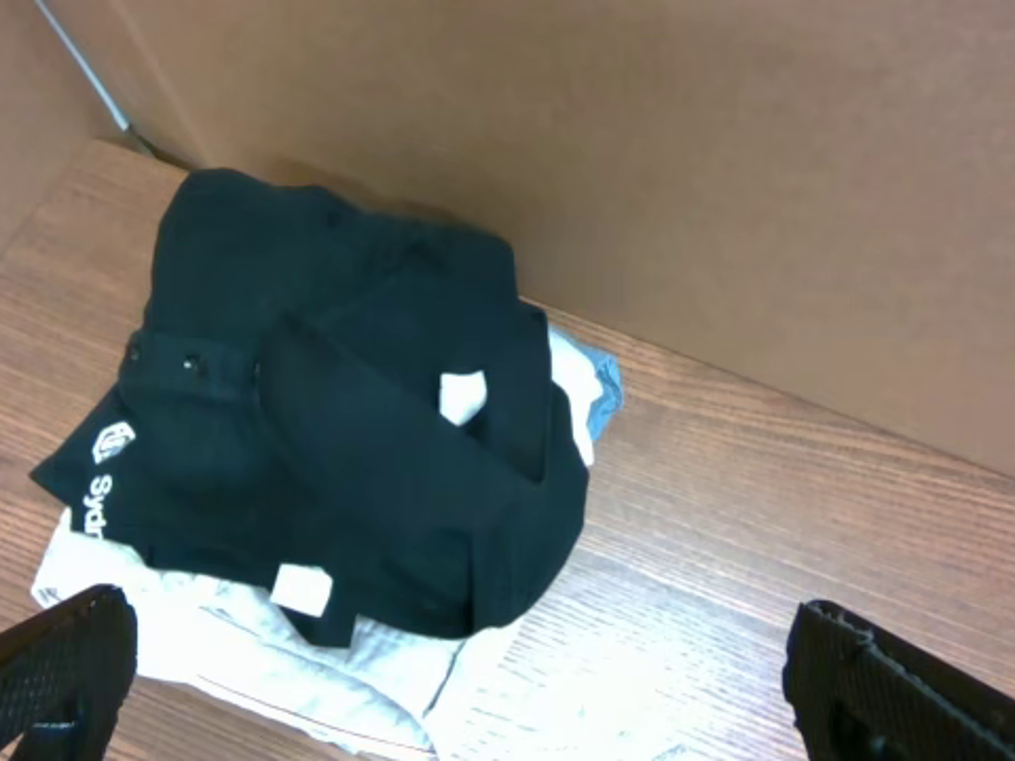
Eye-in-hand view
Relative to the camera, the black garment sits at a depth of 32.5 cm.
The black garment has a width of 25.7 cm.
